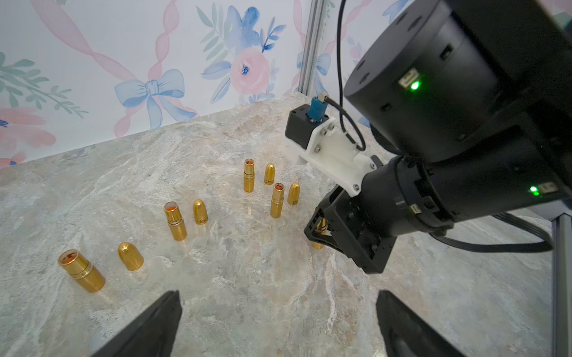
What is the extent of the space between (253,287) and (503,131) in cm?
26.5

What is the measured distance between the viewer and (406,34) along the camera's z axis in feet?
0.312

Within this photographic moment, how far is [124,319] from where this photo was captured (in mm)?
219

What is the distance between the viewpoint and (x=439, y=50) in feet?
0.290

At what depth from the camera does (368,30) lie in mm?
580

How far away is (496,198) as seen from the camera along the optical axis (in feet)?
0.393

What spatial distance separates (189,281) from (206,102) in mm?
453

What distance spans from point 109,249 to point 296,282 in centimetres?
25.5

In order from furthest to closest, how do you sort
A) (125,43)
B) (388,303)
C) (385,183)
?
(125,43), (385,183), (388,303)

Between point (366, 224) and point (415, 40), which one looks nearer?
point (415, 40)

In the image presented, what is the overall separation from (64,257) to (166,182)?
0.596ft

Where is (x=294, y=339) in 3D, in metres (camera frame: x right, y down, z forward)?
(0.009, 0.167, 0.231)

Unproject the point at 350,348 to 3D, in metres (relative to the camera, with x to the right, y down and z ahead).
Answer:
(0.071, 0.176, 0.232)

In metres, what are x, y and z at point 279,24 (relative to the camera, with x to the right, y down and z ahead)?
(-0.021, -0.412, 0.598)

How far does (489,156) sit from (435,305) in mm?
251

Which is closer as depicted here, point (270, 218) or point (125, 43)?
point (270, 218)

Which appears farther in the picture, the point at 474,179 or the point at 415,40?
the point at 474,179

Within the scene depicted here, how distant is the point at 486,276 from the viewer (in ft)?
1.060

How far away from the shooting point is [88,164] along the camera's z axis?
374 millimetres

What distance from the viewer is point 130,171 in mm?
375

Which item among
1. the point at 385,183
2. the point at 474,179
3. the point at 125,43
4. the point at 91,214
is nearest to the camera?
the point at 474,179

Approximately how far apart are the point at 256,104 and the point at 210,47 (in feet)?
0.611

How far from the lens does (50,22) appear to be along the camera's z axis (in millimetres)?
317
